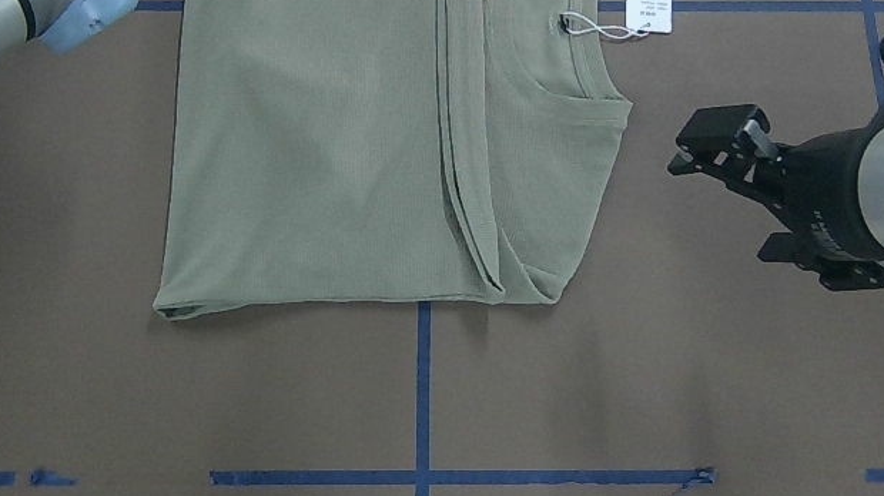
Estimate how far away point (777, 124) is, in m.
0.862
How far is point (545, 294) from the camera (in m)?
0.795
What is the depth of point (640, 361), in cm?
78.9
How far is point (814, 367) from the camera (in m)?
0.789
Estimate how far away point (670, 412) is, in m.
0.779
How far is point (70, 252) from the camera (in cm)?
81.8
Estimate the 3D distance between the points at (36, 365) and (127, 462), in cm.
10.8
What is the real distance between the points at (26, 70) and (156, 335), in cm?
26.4
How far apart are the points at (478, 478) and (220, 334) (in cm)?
23.1
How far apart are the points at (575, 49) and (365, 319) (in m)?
0.298
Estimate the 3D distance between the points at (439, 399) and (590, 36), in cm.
34.2
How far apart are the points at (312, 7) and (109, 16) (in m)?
0.242
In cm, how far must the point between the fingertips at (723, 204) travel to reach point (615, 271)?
14.9
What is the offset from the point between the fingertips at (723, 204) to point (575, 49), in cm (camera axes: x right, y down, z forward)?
-8.0, -12.3, 18.7
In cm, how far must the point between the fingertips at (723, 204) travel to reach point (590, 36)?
24.6
